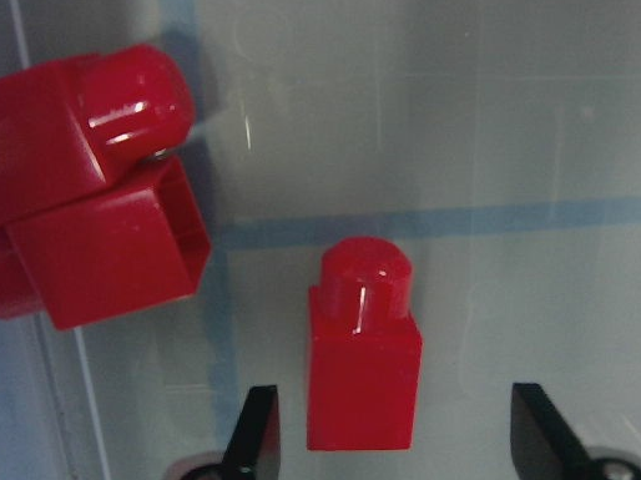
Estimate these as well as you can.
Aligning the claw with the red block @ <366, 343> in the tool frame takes 0.8 centimetres to the left and 2.0 centimetres up.
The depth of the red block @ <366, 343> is 15.7 centimetres.
